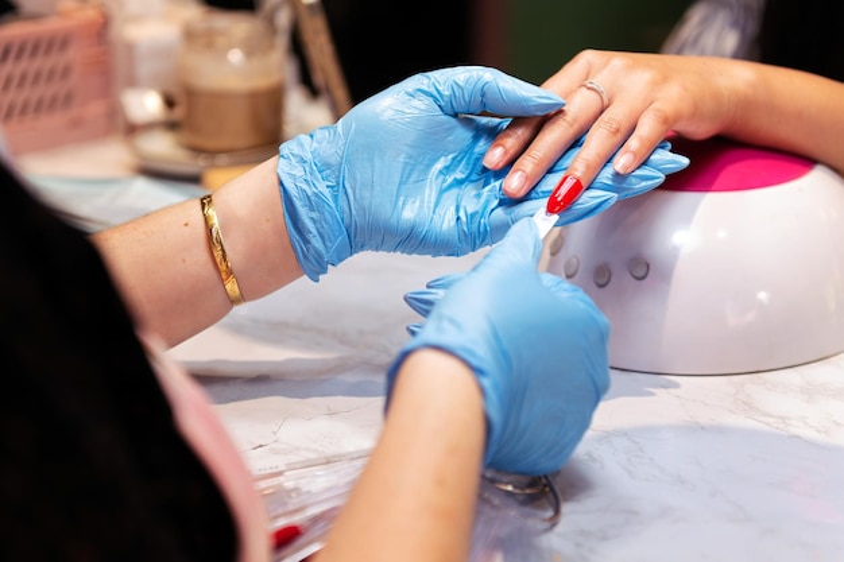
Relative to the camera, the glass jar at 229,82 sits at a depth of 1122 millimeters.
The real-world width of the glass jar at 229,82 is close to 73 millimeters.
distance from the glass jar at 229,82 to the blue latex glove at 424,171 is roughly 333 millimeters
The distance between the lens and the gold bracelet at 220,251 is 830 millimeters.
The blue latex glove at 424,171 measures 91 millimeters across.
